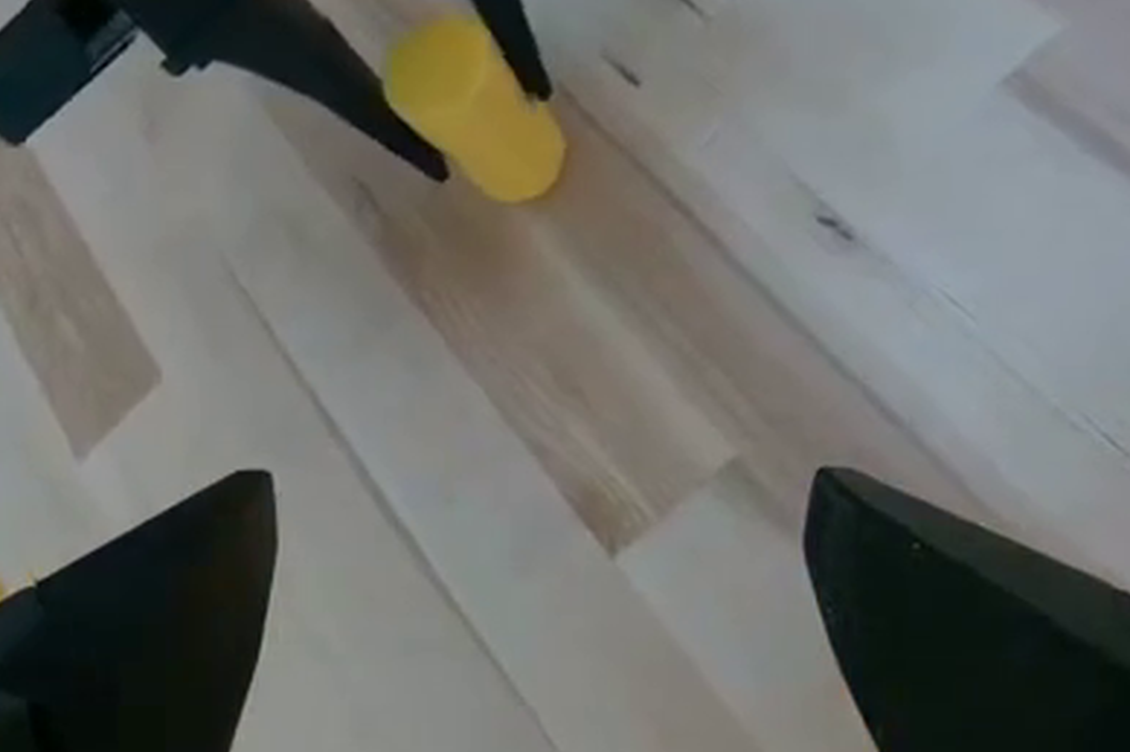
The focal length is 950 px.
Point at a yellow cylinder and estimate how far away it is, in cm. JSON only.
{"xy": [454, 94], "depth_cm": 23.3}
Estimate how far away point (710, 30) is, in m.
0.27
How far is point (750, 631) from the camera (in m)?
0.24
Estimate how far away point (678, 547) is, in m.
0.25
